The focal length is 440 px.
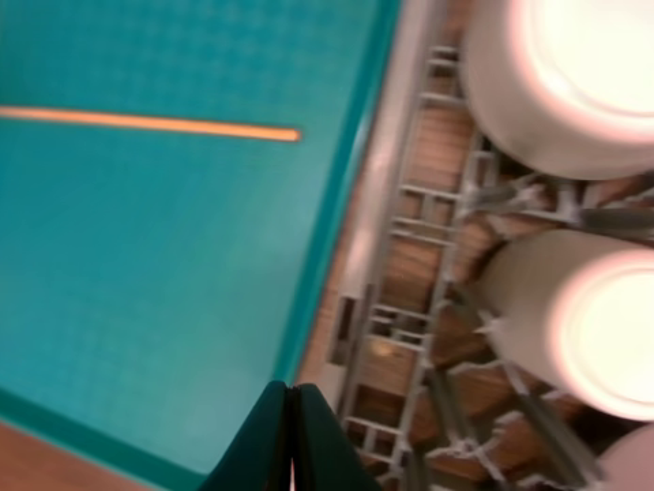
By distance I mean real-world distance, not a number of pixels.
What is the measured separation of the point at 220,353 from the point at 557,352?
0.207 metres

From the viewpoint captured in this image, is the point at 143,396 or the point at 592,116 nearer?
the point at 592,116

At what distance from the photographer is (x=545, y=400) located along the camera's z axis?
0.829 feet

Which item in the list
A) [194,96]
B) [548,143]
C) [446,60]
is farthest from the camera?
[194,96]

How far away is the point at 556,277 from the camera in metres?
0.166

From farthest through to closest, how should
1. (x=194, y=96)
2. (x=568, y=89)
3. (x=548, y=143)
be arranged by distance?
1. (x=194, y=96)
2. (x=548, y=143)
3. (x=568, y=89)

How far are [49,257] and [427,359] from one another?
274 millimetres

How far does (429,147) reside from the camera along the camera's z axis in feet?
0.870

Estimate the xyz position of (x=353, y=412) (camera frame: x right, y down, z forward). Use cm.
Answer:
(1.6, 10.4, 27.8)

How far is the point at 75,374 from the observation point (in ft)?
1.022

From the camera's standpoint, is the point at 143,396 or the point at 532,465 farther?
the point at 143,396

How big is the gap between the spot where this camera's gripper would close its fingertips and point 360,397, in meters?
0.197

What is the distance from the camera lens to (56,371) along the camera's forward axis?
31.4cm

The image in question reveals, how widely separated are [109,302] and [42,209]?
0.283 feet

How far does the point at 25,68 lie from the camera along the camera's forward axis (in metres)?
0.305

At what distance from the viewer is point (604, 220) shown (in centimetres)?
23.8

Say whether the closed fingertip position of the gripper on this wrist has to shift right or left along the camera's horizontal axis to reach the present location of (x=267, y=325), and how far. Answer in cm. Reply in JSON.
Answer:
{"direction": "left", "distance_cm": 3.1}

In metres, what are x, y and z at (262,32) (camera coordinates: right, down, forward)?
(-0.042, -0.136, 0.279)

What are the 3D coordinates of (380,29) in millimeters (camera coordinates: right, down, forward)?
(31, -128, 263)

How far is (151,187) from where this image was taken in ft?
0.969

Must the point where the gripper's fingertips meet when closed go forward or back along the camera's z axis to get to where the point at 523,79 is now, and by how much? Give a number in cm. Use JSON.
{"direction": "forward", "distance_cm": 8.6}

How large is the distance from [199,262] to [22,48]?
0.684 feet

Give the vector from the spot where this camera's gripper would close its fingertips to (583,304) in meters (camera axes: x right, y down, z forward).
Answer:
(0.094, -0.014, 0.061)

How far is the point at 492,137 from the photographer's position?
0.224 m

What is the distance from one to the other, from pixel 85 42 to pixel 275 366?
0.858ft

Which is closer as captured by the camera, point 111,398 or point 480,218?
point 480,218

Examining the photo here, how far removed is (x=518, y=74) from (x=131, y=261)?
25.7 cm
